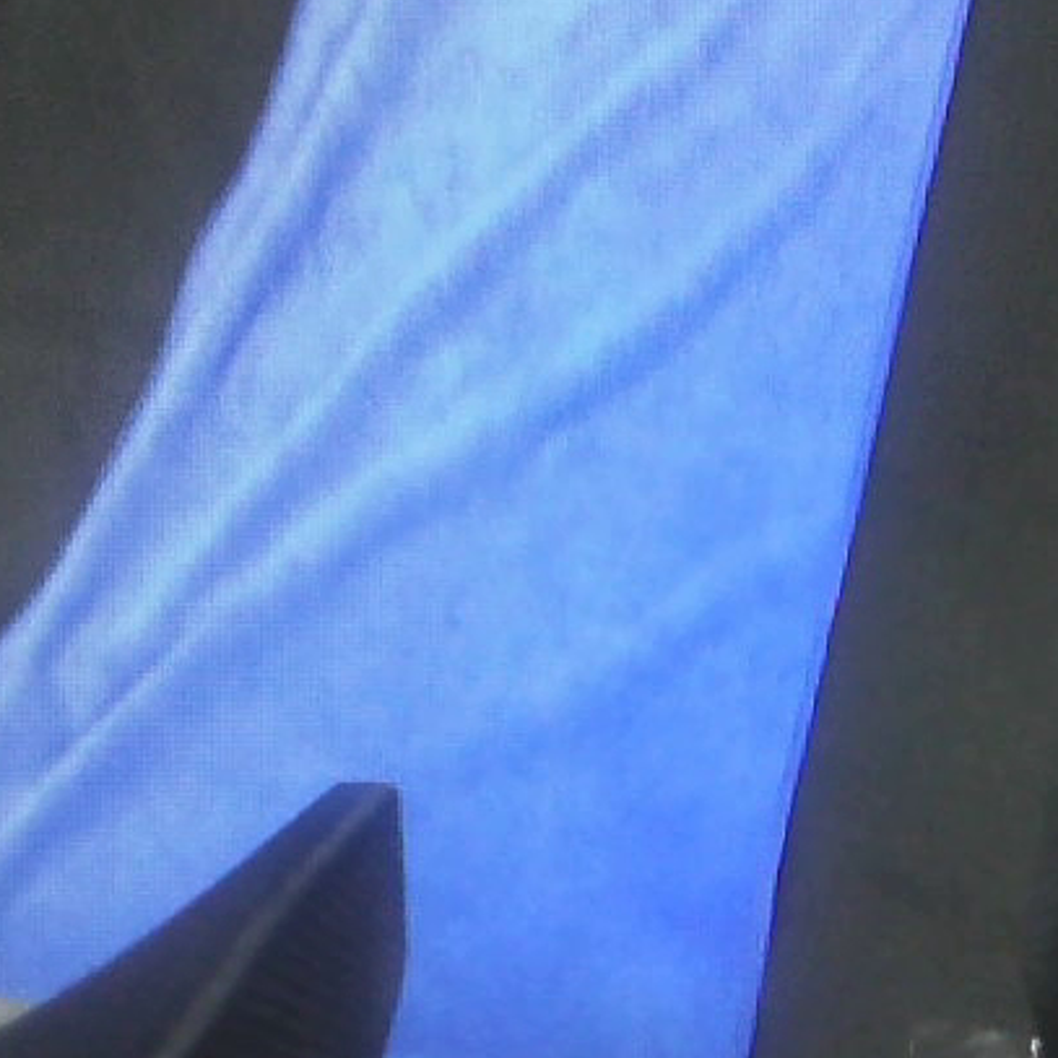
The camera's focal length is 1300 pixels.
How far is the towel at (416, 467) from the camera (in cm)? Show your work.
True span ≈ 29.5 cm
Edge pixels: (135, 409), (843, 557)
Span in pixels = sqrt((843 - 135)^2 + (557 - 409)^2) = 723 px
Distance from the camera = focal length * true span / span in pixels = 1300 * 29.5 / 723 = 53.0 cm
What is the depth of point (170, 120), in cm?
58.6
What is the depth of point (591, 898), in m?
0.447
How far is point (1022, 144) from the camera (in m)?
0.526
